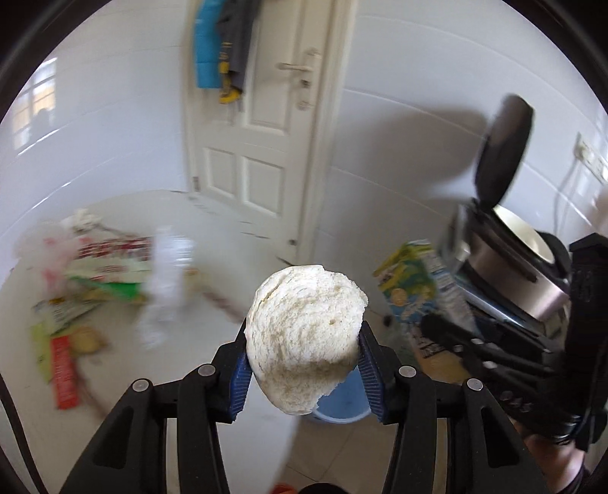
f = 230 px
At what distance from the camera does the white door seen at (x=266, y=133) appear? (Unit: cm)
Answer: The white door seen at (x=266, y=133) sits about 101.7 cm away.
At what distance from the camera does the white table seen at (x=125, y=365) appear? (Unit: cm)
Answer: The white table seen at (x=125, y=365) sits about 19.1 cm away.
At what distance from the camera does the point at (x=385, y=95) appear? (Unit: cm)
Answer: The point at (x=385, y=95) sits about 63.8 cm away.
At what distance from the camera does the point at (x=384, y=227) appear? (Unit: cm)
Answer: The point at (x=384, y=227) sits about 90.2 cm away.
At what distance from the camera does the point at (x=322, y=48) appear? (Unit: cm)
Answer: The point at (x=322, y=48) sits about 64.5 cm away.
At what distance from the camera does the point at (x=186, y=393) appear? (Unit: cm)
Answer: The point at (x=186, y=393) sits about 6.1 cm away.
